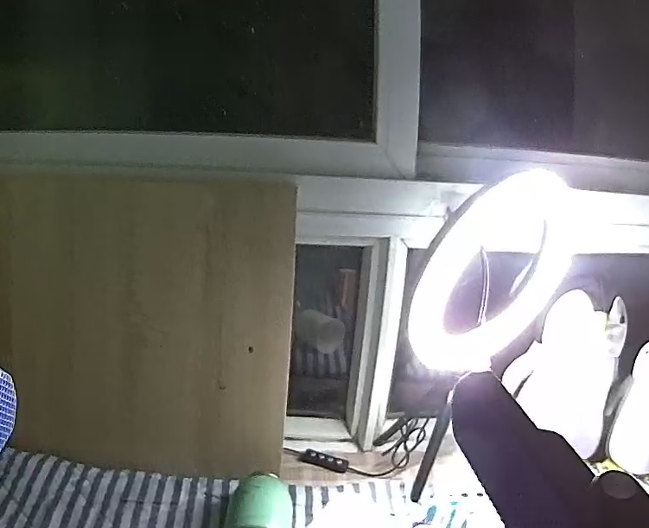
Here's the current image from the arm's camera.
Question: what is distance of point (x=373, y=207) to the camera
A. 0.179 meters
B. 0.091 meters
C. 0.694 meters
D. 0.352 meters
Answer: C

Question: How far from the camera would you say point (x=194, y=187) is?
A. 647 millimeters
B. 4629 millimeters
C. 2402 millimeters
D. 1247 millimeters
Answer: A

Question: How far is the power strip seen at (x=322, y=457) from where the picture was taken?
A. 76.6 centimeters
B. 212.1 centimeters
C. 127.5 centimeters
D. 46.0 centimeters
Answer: A

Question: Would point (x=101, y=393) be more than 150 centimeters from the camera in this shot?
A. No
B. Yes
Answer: A

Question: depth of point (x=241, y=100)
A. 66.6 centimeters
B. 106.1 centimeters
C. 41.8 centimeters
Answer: A

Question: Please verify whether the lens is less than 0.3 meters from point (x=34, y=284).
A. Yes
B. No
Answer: B

